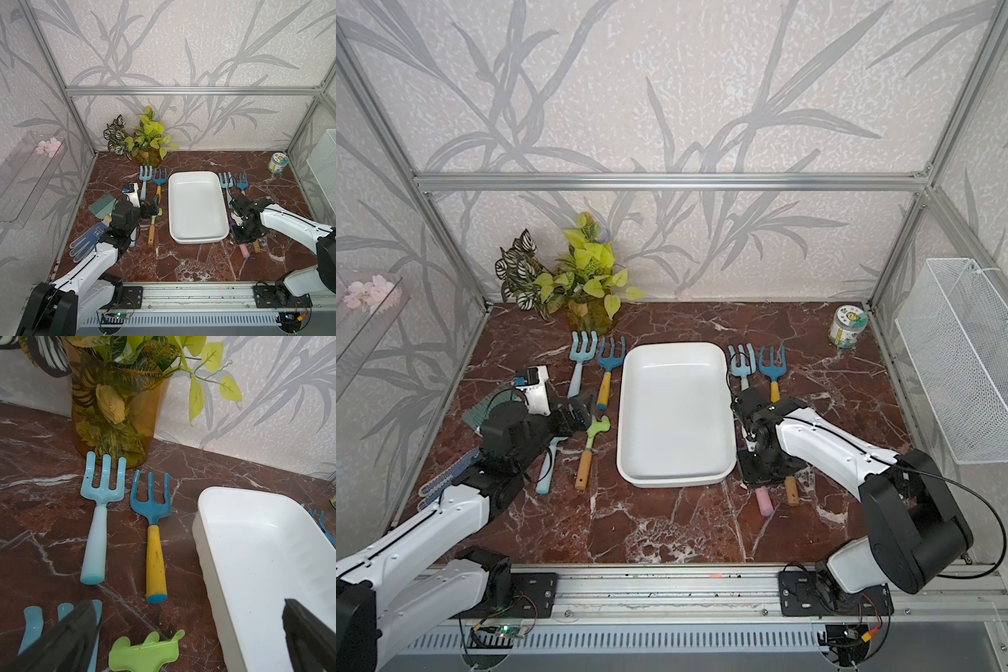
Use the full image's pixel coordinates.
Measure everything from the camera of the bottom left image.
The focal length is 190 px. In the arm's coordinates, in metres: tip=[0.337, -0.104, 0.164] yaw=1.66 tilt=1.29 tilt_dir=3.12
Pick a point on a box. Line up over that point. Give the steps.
Box: at (270, 553)
Spot straight below the gripper: (137, 661)
Gap right in the picture ≈ 0.223 m
Gap up in the picture ≈ 0.165 m
Picture right, in the arm's axes = (cos(yaw), sin(yaw)) = (cos(1.66), sin(1.66)) = (-0.089, 0.996)
Picture up, in the arm's axes = (-sin(yaw), cos(yaw)) = (-0.996, -0.089)
Move = gap right × picture right + gap up × picture up = 0.223 × (-0.089, 0.996) + 0.165 × (-0.996, -0.089) = (-0.184, 0.207) m
New position = tip + move = (0.337, -0.104) + (-0.184, 0.207) = (0.153, 0.103) m
Distance to move = √((-0.184)² + 0.207²) = 0.277 m
Lined up already (within 0.02 m)? 0.277 ≥ 0.02, so no
